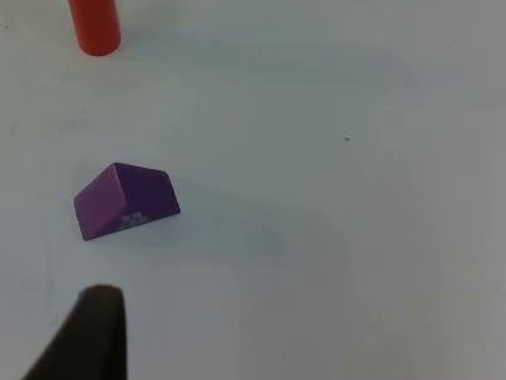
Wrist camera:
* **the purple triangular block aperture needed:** 4cm
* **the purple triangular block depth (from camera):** 42cm
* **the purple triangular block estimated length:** 6cm
